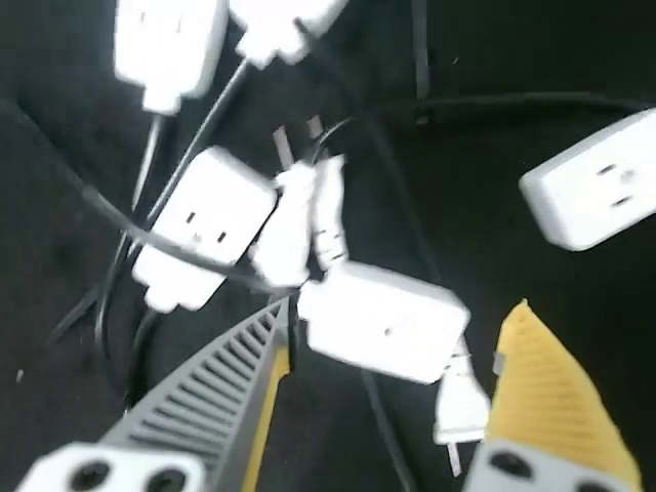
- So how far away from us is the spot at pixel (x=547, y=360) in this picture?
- 102 millimeters
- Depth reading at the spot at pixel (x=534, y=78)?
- 166 millimeters
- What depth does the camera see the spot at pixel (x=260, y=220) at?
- 159 millimeters
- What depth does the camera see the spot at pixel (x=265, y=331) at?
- 112 millimeters
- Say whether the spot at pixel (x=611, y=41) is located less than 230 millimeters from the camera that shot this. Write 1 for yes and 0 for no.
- 1
